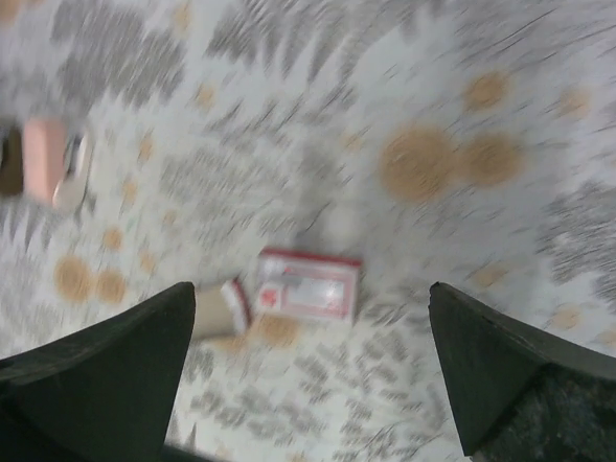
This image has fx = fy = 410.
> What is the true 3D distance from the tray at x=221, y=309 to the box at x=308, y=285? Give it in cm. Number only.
7.5
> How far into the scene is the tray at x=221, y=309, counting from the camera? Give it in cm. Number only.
29.3
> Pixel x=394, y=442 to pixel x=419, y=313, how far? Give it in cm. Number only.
8.9
